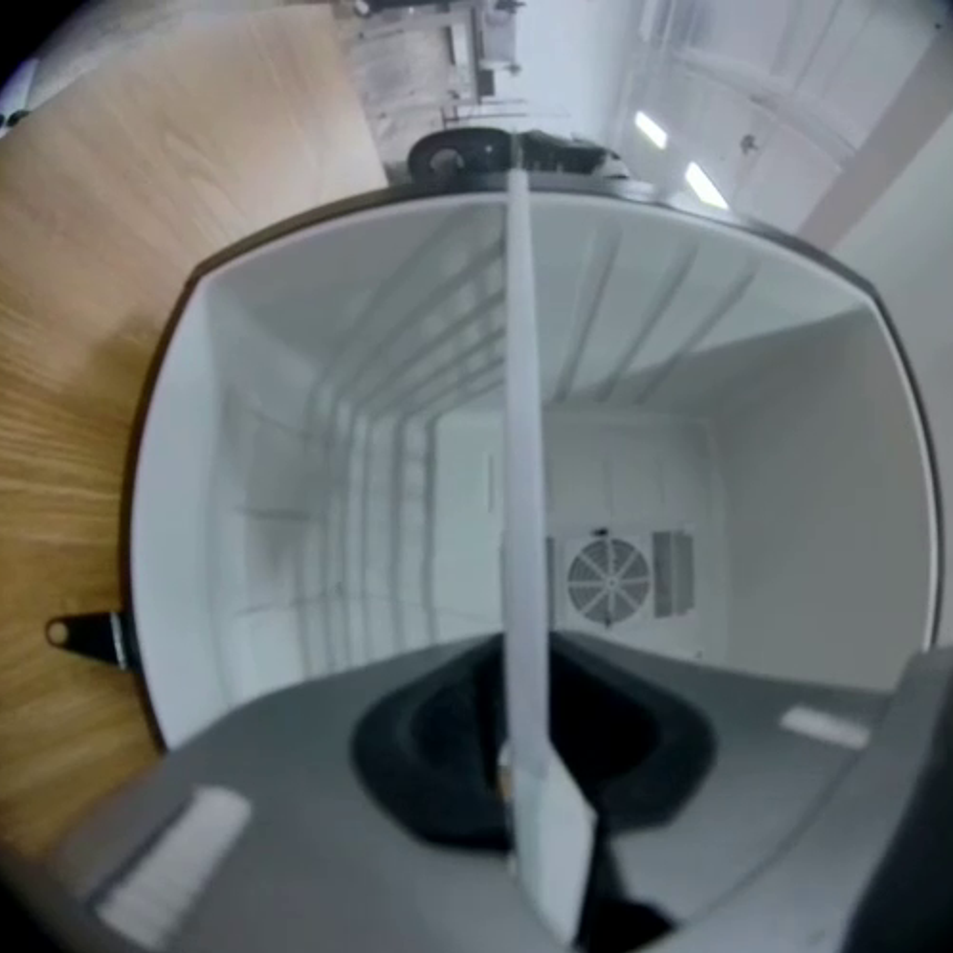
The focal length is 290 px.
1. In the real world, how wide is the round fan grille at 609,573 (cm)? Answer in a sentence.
The breadth of the round fan grille at 609,573 is about 8.1 centimeters.
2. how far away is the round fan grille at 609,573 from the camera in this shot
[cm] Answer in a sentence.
Looking through the camera, the round fan grille at 609,573 is about 26.3 centimeters away.
